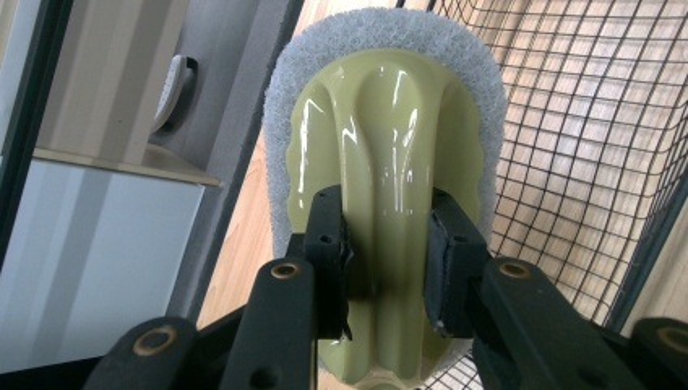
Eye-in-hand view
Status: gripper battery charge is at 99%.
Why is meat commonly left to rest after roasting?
Resting allows the juices to redistribute, so that fewer are lost when the meat is carved.
In this photo, does the spot at column 39, row 116 lie less than 1000 mm from the point the shot was taken from? (Y/N)
Y
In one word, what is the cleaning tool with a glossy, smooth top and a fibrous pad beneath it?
Scrubber
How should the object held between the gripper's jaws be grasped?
It should be held firmly by the raised ridge along its rigid top, leaving the rough underside free.
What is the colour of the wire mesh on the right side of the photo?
Black
which is deeper the spot at column 635, row 291 or the spot at column 161, row 278
The farther one is the spot at column 161, row 278.
Find the depth of the green handle seen at column 390, row 122. In millimeters, please.
The depth is 85 mm.
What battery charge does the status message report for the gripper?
99%
Which is further off, the spot at column 554, row 158 or the spot at column 414, row 177?
The spot at column 554, row 158 is deeper.
